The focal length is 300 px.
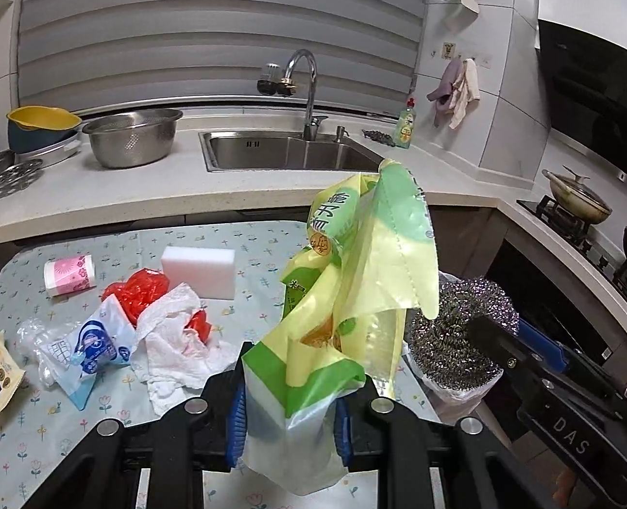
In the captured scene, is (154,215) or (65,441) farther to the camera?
(154,215)

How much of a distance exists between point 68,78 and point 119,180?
2.085 ft

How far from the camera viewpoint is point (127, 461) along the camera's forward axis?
0.178ft

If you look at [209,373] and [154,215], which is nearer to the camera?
[209,373]

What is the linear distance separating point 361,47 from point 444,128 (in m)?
0.485

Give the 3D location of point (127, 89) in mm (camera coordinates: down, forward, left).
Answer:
(-597, 785, 632)

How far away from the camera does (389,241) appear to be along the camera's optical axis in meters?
0.100

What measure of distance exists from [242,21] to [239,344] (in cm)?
105.6

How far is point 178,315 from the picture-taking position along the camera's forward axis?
294 mm

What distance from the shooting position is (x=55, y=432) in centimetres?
18.7

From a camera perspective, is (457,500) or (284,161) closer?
(457,500)

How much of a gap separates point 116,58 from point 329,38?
2.609ft

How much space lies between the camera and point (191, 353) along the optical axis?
0.286 m

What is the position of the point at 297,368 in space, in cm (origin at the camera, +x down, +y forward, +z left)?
(3.7, 9.1, 0.5)

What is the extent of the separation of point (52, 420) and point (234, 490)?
22.2 cm

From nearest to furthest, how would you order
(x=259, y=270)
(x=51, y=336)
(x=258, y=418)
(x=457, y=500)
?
(x=457, y=500) < (x=258, y=418) < (x=51, y=336) < (x=259, y=270)

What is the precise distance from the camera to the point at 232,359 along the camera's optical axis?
0.306m

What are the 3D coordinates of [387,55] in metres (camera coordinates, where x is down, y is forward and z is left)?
(-0.882, 1.083, -0.343)

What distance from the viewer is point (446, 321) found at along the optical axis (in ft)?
0.555

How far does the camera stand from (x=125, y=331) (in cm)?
29.4

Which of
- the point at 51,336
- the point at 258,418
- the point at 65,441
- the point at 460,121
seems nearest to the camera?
the point at 258,418

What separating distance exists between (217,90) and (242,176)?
1.867ft

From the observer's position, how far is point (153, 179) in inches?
22.22
